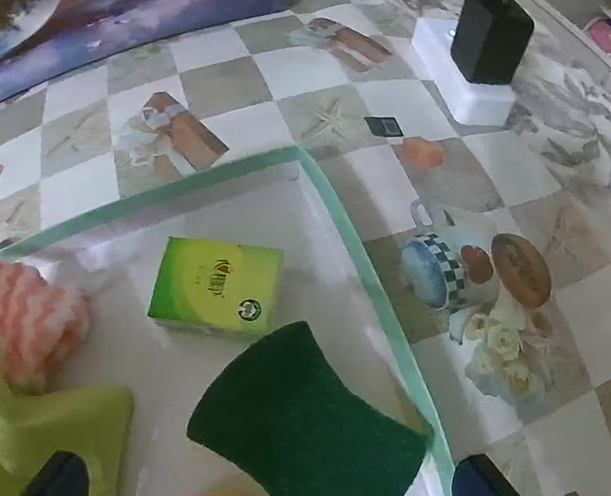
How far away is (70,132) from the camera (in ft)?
1.005

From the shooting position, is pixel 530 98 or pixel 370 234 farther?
pixel 530 98

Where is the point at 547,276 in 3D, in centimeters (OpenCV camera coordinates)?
(15.6, 1.2, 25.1)

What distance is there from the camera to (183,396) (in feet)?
0.676

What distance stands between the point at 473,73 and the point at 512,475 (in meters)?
0.266

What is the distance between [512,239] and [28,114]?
401 millimetres

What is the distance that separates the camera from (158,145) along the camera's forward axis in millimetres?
294

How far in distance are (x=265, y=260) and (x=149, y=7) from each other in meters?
0.292

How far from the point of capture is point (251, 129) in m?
0.298

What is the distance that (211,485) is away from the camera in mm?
184

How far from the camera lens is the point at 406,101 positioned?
12.60 inches

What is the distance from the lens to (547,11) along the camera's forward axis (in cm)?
44.6

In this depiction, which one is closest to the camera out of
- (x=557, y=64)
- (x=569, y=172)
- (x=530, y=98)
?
(x=569, y=172)

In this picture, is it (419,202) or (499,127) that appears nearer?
(419,202)

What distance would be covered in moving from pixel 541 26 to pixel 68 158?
0.516 meters

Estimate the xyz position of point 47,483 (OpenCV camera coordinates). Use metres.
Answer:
(-0.058, 0.051, 0.075)

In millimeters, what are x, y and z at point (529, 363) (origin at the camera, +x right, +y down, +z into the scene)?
(130, 60, 222)

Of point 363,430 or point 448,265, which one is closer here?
point 363,430

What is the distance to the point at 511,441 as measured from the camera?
0.200 m

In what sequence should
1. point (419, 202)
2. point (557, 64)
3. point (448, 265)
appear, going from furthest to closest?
point (557, 64) > point (419, 202) > point (448, 265)

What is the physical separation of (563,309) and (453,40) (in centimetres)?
21.1

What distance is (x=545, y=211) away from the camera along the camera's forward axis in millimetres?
276
